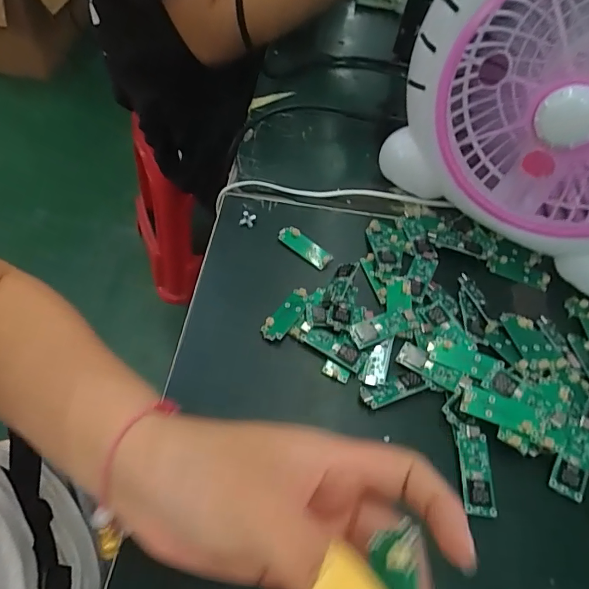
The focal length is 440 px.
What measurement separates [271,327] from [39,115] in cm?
167.5

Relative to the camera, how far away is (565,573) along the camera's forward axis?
25.8cm

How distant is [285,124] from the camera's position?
47.2 cm

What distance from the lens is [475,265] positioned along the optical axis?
0.38 meters

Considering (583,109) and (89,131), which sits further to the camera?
(89,131)

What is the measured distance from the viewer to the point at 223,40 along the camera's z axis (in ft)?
1.84

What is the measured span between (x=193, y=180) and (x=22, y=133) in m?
1.15

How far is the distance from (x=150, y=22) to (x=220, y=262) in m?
0.44

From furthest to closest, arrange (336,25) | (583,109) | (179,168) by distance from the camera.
(179,168), (336,25), (583,109)

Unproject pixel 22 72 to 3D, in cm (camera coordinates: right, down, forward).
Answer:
(-101.6, -82.9, 158.8)

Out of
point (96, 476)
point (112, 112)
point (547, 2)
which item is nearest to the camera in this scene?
point (96, 476)

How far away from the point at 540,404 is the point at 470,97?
27.2 centimetres

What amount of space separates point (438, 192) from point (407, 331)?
145 millimetres

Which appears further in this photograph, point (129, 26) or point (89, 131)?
point (89, 131)

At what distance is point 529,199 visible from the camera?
40.2 centimetres

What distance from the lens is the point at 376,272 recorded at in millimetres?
363

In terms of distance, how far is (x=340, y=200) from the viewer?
0.41 meters

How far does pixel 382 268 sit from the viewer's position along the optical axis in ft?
1.19

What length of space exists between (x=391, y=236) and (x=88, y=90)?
1.49m

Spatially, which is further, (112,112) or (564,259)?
(112,112)

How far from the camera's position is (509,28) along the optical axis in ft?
1.19

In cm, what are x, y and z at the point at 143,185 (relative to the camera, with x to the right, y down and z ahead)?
(-37.3, -27.1, 106.7)

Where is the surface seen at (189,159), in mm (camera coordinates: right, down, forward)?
(-198, -256, 820)
